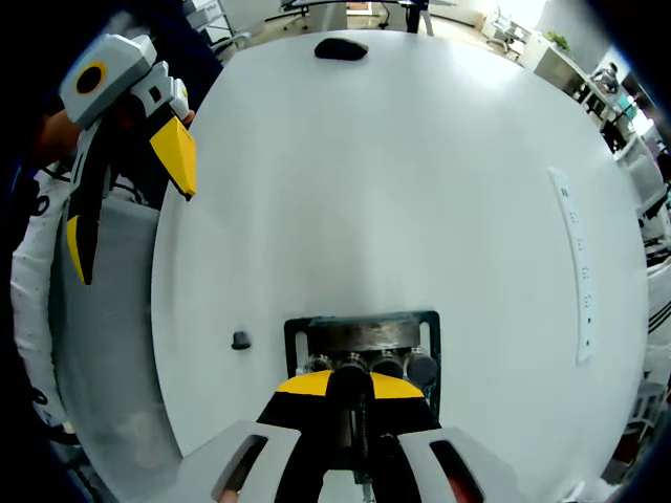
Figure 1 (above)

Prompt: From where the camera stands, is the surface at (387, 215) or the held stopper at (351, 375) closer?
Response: held stopper at (351, 375)

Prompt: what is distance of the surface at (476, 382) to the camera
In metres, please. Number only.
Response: 0.175

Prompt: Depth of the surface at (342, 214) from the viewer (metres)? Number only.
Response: 0.209

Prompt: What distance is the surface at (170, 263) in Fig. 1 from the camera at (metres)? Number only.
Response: 0.210

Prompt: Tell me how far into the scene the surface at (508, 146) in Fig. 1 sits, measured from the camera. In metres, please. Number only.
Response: 0.220

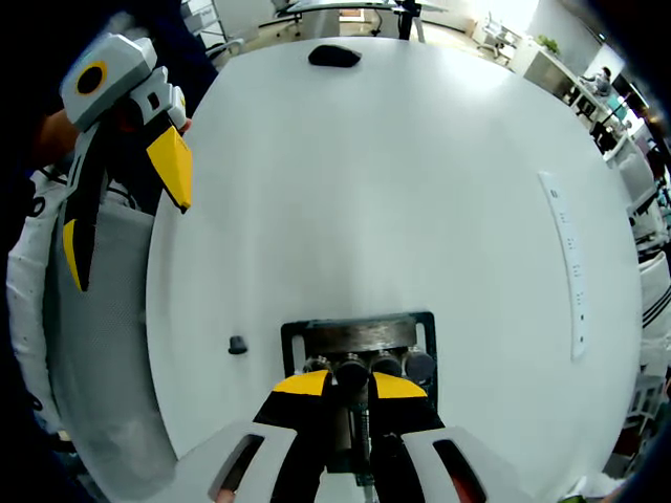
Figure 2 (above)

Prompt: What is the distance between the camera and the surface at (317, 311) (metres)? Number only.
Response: 0.196

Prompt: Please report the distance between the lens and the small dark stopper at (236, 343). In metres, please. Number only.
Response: 0.179

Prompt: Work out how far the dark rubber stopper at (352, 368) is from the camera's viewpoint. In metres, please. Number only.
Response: 0.120

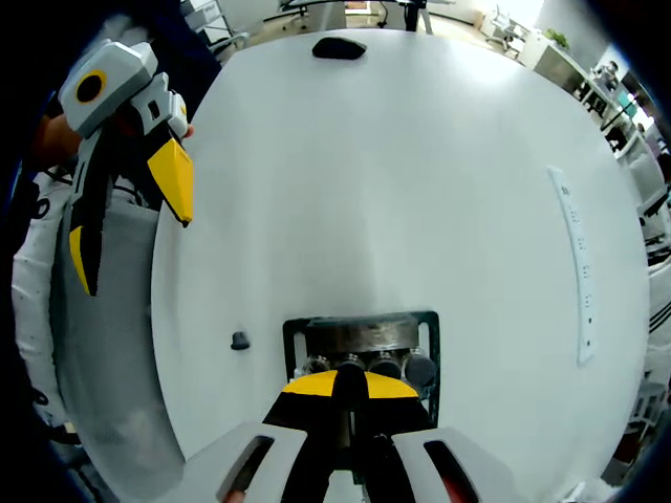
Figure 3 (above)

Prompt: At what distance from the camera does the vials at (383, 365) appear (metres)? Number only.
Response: 0.122

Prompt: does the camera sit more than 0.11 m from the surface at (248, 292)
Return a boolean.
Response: True

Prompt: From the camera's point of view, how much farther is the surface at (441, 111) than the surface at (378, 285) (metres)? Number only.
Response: 0.033

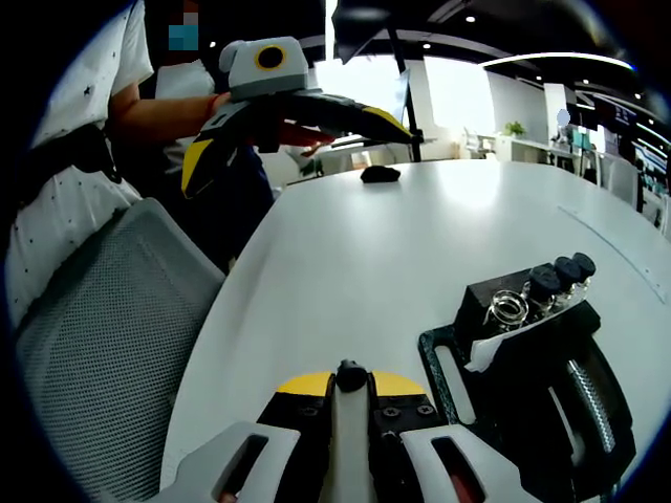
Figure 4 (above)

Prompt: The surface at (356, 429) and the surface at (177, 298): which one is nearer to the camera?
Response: surface at (356, 429)

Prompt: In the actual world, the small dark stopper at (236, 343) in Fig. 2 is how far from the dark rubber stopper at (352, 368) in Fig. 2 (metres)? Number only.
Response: 0.120

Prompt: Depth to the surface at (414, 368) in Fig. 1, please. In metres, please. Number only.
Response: 0.118

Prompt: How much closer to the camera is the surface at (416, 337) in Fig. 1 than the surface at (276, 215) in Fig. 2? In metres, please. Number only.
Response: 0.071

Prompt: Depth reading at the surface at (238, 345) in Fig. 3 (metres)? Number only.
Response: 0.179

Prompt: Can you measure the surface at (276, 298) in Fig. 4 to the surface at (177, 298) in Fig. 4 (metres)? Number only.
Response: 0.124

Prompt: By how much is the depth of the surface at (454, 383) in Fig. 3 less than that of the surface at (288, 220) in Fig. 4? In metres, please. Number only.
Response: 0.204

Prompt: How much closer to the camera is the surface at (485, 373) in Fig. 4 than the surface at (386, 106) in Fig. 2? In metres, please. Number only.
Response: 0.159

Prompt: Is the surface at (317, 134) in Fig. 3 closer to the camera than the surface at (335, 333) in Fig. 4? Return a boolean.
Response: False

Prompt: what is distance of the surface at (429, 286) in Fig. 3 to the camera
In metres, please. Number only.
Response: 0.193

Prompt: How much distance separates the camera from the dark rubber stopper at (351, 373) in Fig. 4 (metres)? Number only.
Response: 0.115

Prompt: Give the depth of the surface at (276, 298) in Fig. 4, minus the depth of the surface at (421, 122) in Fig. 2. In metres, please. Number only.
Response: -0.037

